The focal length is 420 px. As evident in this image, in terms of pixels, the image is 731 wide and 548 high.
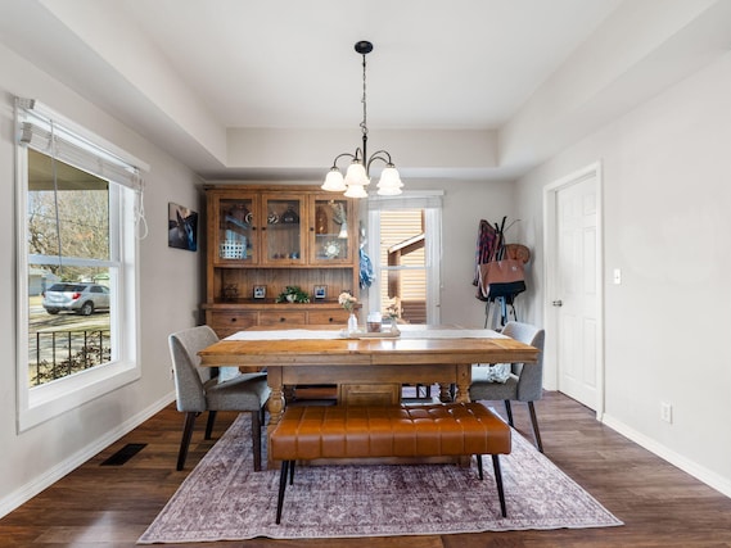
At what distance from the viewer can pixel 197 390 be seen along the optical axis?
8.09ft

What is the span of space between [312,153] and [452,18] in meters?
2.07

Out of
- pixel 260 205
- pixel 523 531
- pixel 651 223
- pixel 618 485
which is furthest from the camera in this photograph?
pixel 260 205

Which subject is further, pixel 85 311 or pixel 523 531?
pixel 85 311

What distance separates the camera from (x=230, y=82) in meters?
3.25

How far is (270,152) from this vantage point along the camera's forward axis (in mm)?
4225

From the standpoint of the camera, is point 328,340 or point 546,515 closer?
point 546,515

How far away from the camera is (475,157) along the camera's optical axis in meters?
4.33

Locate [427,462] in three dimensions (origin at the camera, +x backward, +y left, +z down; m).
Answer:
(-2.47, -0.36, 1.10)

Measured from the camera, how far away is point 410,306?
5.01 m

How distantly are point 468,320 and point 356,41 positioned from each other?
3.26 meters

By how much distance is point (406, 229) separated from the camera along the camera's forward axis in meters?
5.01

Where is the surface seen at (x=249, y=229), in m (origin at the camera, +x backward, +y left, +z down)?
(-4.56, 1.24, -0.48)

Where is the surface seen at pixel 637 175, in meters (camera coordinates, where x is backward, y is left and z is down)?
(-2.81, -1.81, -0.66)

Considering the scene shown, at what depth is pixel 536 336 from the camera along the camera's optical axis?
2575 millimetres

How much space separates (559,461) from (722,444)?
81 cm

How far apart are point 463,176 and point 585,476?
10.6ft

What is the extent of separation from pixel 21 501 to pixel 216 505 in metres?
0.96

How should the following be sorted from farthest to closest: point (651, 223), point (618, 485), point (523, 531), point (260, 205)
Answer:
point (260, 205) → point (651, 223) → point (618, 485) → point (523, 531)

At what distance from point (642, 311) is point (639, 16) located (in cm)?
174

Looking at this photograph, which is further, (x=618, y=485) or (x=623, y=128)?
(x=623, y=128)

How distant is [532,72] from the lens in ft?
10.2

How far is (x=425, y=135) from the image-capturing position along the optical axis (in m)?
4.29
